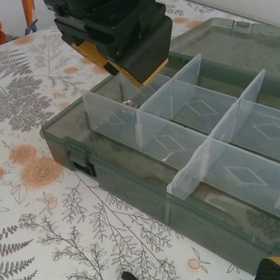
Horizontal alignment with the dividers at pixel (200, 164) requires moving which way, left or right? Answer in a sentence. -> Relative to my fingers, the dividers at pixel (200, 164) is on my right.
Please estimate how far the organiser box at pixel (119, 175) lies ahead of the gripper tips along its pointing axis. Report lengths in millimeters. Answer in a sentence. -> The forward offset of the organiser box at pixel (119, 175) from the gripper's fingertips along the gripper's pointing direction is 146 mm.
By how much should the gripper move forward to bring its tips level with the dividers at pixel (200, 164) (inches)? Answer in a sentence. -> In the gripper's forward direction, the gap from the tips to the dividers at pixel (200, 164) measures 6.3 in.
